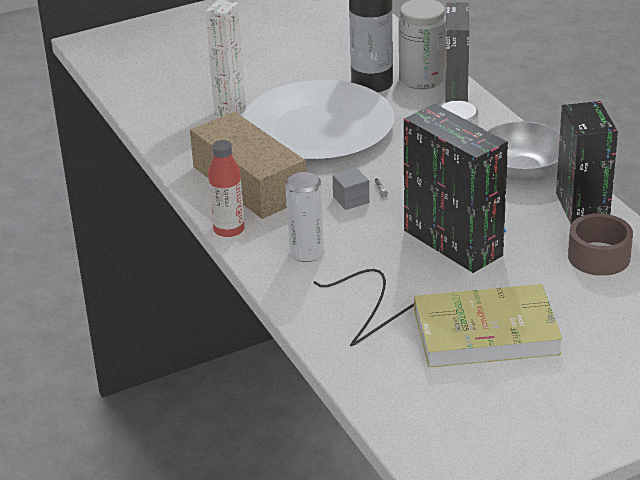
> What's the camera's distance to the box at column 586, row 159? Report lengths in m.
2.30
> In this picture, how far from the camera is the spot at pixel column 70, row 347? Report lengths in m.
3.61
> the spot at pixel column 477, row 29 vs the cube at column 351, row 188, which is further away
spot at pixel column 477, row 29
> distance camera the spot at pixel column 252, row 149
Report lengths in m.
2.45
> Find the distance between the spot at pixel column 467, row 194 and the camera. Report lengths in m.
2.21
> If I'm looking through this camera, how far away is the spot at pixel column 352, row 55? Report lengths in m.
2.71
